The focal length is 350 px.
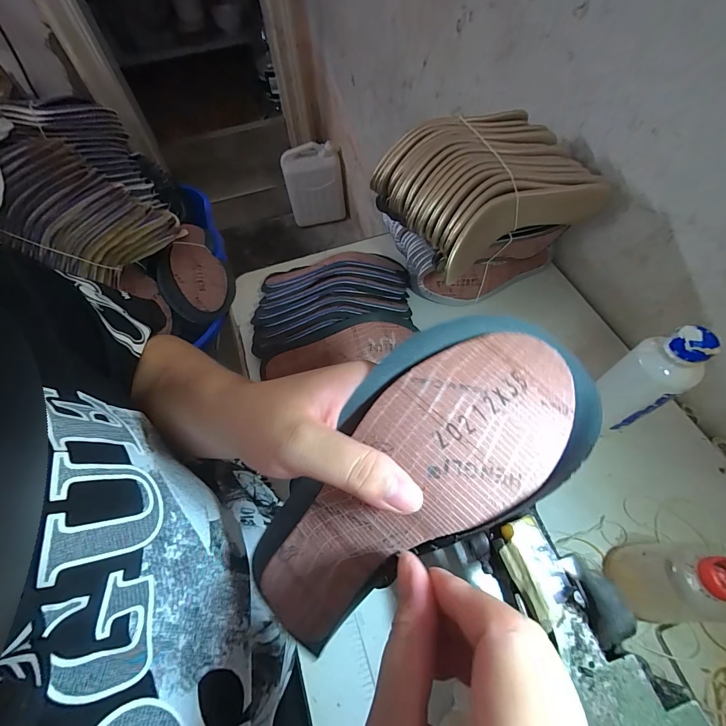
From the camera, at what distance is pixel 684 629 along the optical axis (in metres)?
0.332

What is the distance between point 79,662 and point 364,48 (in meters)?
1.376

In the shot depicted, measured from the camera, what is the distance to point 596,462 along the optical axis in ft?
1.363

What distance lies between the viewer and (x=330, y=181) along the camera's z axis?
1649mm

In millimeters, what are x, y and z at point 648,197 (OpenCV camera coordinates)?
(326, -189, 403)

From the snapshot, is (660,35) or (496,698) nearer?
(496,698)

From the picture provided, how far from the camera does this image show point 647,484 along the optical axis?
402mm

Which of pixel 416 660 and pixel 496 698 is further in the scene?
pixel 416 660

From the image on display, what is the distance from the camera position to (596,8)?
1.251ft

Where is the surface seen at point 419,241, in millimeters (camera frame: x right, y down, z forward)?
(86, -184, 534)

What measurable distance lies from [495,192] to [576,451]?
32.8 centimetres

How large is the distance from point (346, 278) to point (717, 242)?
417mm

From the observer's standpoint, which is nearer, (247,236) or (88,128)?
(88,128)

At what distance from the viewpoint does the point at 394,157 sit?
1.482 ft

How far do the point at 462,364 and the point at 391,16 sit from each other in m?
1.077

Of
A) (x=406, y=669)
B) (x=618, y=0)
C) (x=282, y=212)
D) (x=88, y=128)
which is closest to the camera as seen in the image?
(x=406, y=669)

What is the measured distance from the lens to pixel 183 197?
772 mm

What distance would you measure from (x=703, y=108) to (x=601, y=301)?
9.36 inches

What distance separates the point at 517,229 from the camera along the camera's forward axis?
438 mm

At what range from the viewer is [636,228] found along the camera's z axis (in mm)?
431

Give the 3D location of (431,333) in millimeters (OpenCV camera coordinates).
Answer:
(35, -15, 179)

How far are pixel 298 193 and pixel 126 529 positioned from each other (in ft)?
5.952

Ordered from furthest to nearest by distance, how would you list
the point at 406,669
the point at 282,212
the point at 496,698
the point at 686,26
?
the point at 282,212 → the point at 686,26 → the point at 406,669 → the point at 496,698
